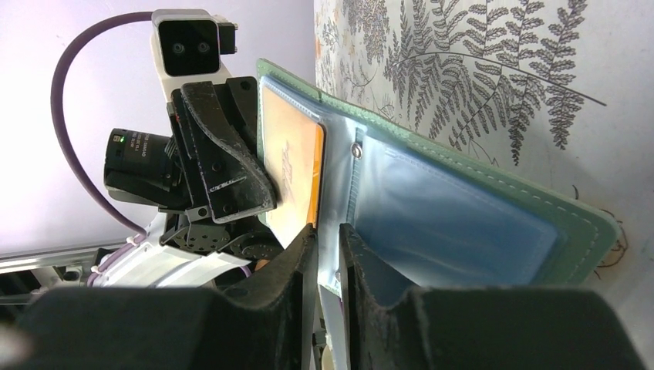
Judging by the image, which way, down or up, should the card holder at x=464, y=225 go to reach the tan credit card at x=294, y=135? Answer: up
Imagine someone sliding the card holder at x=464, y=225 over to the tan credit card at x=294, y=135. Right or left, in the image? Answer: left
Does a forward move of 0.71 inches leave the gripper's fingertips short of the tan credit card at x=294, y=135? Answer: yes
Relative to where the tan credit card at x=294, y=135 is, is the card holder at x=464, y=225 farther from the lens or closer to it? Answer: closer
